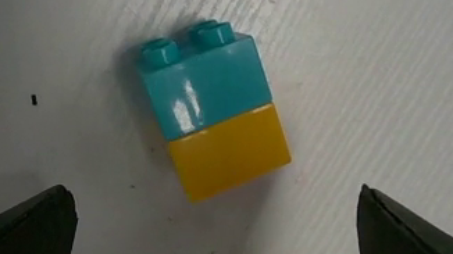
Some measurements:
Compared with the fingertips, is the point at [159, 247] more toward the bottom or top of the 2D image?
bottom

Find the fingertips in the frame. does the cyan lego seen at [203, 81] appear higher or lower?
higher

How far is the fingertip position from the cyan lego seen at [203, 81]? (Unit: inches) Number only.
1.3

